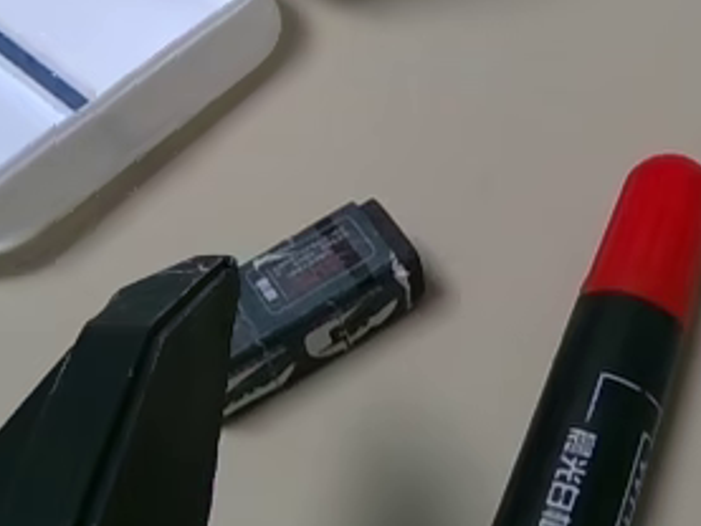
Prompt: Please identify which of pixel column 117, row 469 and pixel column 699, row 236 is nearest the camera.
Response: Pixel column 117, row 469

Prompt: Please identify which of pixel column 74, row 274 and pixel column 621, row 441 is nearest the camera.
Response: Pixel column 621, row 441

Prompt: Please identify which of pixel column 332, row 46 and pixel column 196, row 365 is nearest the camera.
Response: Pixel column 196, row 365

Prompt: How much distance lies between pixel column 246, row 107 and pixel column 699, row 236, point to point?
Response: 3.6 in

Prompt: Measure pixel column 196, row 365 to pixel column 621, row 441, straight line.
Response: 2.6 in

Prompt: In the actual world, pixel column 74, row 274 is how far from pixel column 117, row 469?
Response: 4.1 in

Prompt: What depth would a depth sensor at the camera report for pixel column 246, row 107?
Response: 7.8 in

